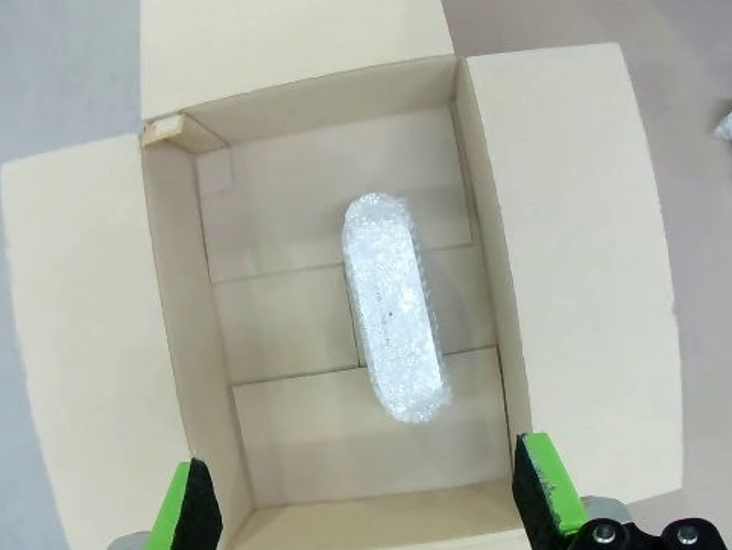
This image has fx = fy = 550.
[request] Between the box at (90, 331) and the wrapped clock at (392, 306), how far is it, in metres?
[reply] I'd say 0.228 m.
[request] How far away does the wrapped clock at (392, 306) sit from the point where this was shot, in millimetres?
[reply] Maybe 394 mm.
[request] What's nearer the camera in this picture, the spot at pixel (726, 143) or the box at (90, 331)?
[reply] The box at (90, 331) is nearer.
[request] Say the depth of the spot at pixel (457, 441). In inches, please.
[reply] 18.5 in or so.
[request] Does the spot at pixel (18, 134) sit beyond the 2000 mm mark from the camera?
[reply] No
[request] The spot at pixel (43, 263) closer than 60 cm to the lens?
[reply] Yes
